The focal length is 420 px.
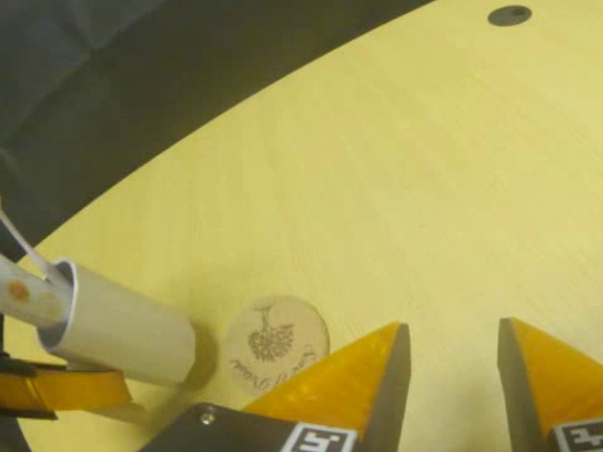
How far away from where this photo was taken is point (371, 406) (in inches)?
3.91

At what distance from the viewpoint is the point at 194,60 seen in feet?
1.749

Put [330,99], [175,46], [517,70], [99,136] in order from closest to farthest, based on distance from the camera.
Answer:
[517,70] < [330,99] < [175,46] < [99,136]

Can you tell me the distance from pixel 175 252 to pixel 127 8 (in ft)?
1.192

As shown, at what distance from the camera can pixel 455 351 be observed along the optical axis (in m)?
0.217

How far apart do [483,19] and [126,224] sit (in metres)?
0.534

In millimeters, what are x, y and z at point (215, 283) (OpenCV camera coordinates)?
(-76, 56, 353)

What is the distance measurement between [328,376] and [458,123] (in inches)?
11.26

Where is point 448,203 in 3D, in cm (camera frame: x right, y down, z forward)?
(10.4, -1.8, 28.2)

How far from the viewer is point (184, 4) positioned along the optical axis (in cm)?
46.9

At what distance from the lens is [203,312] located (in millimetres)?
338

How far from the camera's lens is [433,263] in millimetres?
259

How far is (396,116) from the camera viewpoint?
0.374m

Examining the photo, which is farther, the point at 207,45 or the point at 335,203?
the point at 207,45

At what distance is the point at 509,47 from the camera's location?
1.172 feet

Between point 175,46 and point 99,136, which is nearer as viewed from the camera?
point 175,46

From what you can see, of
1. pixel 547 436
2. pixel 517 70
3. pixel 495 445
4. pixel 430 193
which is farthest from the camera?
pixel 517 70

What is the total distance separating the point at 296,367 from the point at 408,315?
0.083 meters

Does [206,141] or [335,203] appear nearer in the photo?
[335,203]

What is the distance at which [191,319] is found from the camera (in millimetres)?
340

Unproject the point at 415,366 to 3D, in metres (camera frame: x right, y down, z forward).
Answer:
(0.060, 0.093, 0.224)

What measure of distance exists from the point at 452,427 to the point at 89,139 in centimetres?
64.2

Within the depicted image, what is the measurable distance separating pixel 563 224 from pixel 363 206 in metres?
0.151
